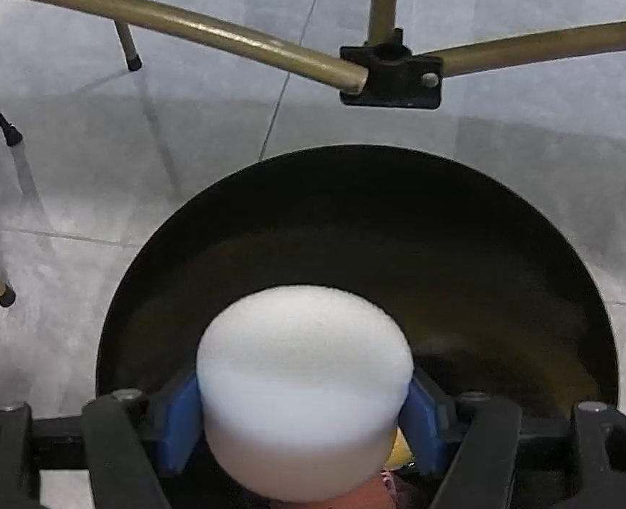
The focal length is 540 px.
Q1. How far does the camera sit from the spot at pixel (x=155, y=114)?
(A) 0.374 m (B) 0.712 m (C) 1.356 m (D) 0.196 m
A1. B

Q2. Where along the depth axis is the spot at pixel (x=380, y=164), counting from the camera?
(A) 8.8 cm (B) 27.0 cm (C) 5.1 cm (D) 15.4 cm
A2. B

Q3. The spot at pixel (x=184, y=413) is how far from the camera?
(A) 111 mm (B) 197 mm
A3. A

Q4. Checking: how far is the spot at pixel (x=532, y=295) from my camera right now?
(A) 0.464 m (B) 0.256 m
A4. B

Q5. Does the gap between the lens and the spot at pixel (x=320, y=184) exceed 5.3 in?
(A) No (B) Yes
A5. B

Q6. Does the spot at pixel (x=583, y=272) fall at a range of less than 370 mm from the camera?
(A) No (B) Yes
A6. B

